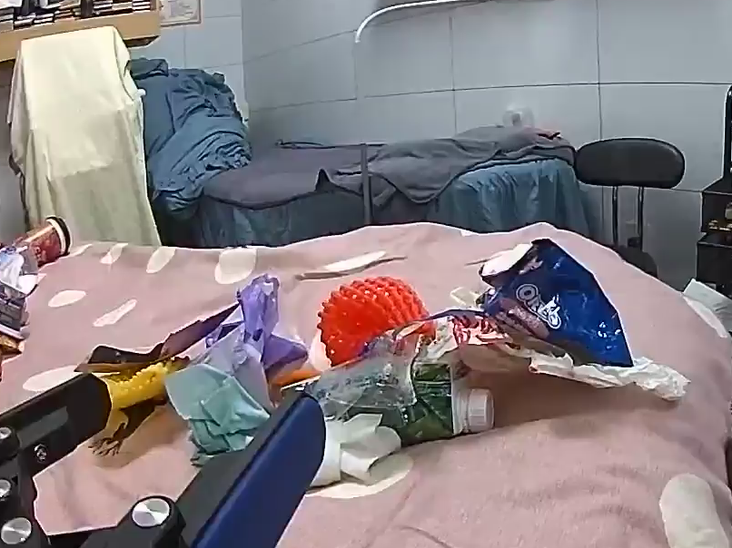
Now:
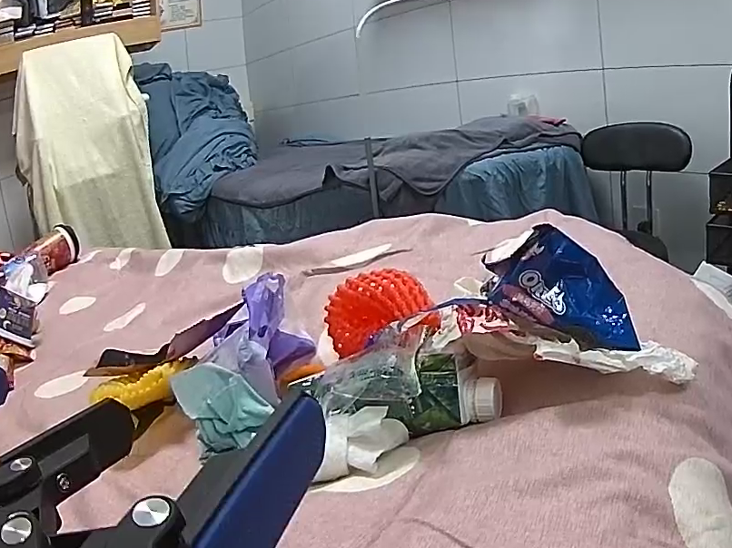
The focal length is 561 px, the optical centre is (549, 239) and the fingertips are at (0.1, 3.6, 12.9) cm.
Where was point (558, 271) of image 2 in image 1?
[555, 285]
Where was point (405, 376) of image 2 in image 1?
[400, 384]
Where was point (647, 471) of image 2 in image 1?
[639, 485]
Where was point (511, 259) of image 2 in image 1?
[509, 272]
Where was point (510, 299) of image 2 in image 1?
[507, 312]
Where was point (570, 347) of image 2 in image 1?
[564, 361]
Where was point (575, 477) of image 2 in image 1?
[568, 489]
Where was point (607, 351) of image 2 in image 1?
[600, 366]
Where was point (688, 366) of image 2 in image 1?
[680, 383]
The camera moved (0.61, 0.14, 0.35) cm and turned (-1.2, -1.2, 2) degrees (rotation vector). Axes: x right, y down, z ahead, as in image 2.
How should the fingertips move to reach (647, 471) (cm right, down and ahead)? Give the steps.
Match in image 1: (639, 485)
Lens distortion: too large to triangulate
Estimated depth ≈ 24.6 cm
Right of the camera ≈ 4.6 cm
Down from the camera ≈ 11.0 cm
From the fingertips = (right, down, depth) - fingertips = (4.6, 11.0, 24.6) - (0.1, 3.6, 12.9) = (4.5, 7.4, 11.7) cm
Is that point where the fingertips would close? no
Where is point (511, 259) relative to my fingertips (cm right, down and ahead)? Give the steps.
Match in image 1: (509, 272)
Lens distortion: small
Corrected for the turn = (509, 272) rotated by (1.2, 1.2, -2) degrees = (522, 261)
Parallax in x = 522 - 511 = 11 px
Pixels from centre = 522 - 549 = -27 px
Depth = (focal length * move right - pixels from centre * move ahead) / parallax = (561 * 0.61 - (-27) * 0.35) / 11 = (342.21 - (-9.45)) / 11 = 351.66 / 11 = 32.0 cm
Right of the camera = (x - centre x) * depth / focal length = (511 - 549) * 32.0 / 561 = -2.2 cm
Down from the camera = (y - centre y) * depth / focal length = (259 - 239) * 32.0 / 561 = 1.1 cm
From the fingertips = (right, down, depth) - fingertips = (-2.2, 1.1, 32.0) - (0.1, 3.6, 12.9) = (-2.3, -2.5, 19.1) cm
Is that point where the fingertips would close? no
